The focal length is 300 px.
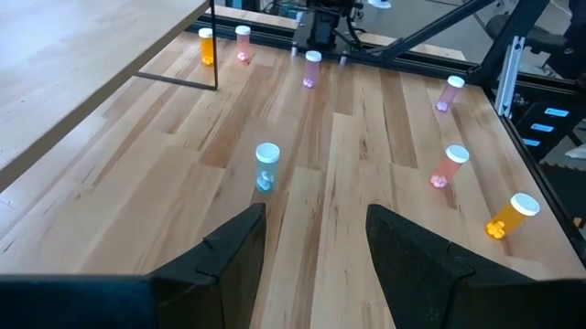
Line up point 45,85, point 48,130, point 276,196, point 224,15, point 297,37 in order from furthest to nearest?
point 224,15 → point 297,37 → point 276,196 → point 45,85 → point 48,130

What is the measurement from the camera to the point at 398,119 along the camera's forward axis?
0.518 meters

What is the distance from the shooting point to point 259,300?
11.03 inches

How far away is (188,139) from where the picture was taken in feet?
1.375

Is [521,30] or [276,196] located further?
[521,30]

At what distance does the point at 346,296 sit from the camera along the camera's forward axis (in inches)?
11.51

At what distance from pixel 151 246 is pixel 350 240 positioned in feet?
0.698

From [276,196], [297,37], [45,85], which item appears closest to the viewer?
[45,85]

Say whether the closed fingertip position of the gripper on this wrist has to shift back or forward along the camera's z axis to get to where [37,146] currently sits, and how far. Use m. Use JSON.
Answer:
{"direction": "forward", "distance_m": 0.077}

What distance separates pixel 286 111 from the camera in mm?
491

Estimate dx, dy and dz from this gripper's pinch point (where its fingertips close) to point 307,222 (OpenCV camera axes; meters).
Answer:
(0.004, 0.046, 0.237)

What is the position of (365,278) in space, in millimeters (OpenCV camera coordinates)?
(74, 116, 308)

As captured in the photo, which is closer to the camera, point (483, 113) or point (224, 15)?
point (483, 113)

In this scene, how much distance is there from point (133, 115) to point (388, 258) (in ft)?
1.489

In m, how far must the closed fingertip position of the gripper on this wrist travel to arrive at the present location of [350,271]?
0.227

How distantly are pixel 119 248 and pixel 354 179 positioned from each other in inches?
11.32

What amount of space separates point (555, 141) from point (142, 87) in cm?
89.6

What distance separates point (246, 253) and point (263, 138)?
37.2cm

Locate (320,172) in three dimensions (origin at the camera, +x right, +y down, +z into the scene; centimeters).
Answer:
(3.5, 0.7, 40.6)

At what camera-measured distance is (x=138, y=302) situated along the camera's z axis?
34mm

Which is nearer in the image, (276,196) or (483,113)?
(276,196)

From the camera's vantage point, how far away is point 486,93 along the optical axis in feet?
2.047

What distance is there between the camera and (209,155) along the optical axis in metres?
0.401

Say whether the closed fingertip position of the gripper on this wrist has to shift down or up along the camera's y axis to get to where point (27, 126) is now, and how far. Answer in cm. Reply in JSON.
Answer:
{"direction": "up", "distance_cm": 4.6}

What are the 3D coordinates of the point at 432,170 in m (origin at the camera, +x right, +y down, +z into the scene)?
(0.203, 0.005, 0.435)

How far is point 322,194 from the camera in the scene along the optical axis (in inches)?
14.93

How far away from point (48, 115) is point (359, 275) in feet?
0.989
